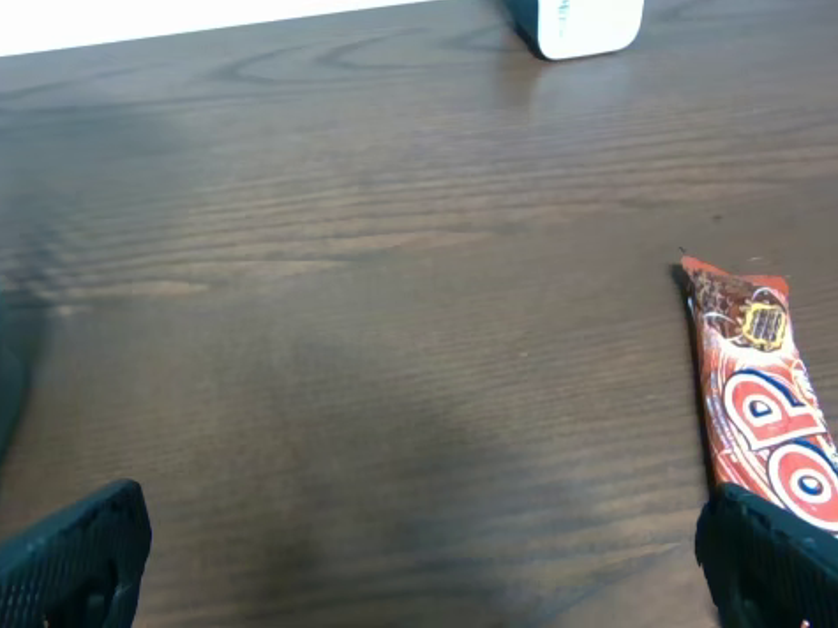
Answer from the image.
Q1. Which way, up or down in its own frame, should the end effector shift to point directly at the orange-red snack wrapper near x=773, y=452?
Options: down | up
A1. down

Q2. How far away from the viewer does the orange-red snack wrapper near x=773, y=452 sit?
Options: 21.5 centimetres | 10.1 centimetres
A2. 21.5 centimetres

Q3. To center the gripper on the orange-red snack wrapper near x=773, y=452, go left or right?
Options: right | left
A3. right

